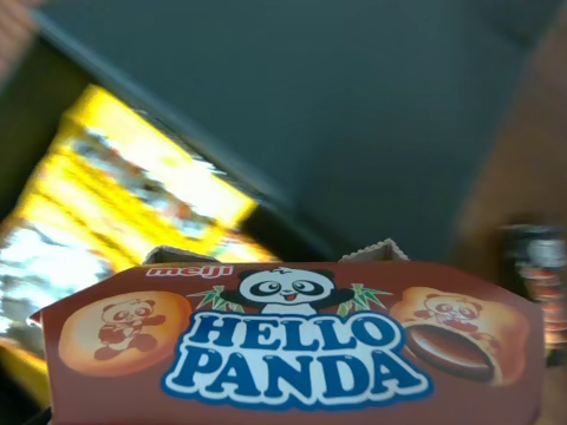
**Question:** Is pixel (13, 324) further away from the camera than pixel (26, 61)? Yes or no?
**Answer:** Yes.

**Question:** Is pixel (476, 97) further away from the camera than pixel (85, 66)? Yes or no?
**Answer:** Yes.

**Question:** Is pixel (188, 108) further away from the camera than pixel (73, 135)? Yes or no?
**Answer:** No.

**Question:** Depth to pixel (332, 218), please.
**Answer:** 160 mm.

